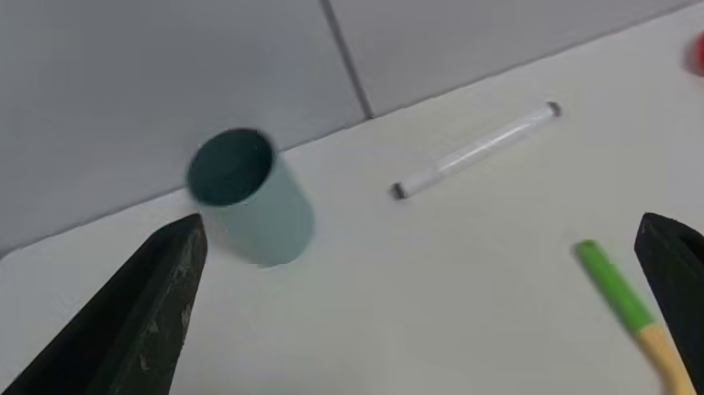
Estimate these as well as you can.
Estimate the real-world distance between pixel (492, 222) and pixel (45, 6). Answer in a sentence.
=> The 3D distance between pixel (492, 222) and pixel (45, 6) comes to 36.4 cm.
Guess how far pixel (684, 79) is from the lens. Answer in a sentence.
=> From the lens, pixel (684, 79) is about 50.7 cm away.
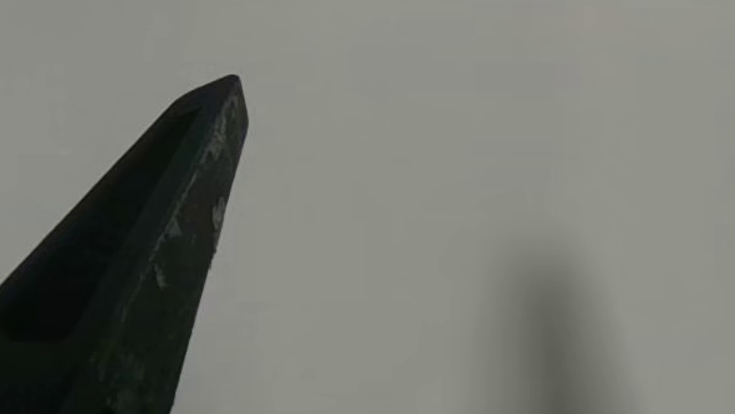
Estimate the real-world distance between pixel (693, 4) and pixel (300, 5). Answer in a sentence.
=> The 3D distance between pixel (693, 4) and pixel (300, 5) comes to 13.4 cm.
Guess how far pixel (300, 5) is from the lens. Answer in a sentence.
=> From the lens, pixel (300, 5) is about 27.3 cm away.
